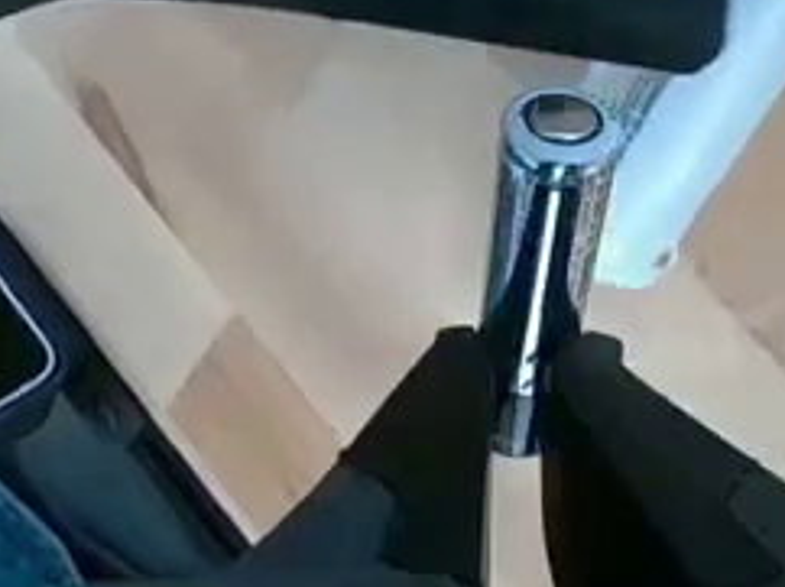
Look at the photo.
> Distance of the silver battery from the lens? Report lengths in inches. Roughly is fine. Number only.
4
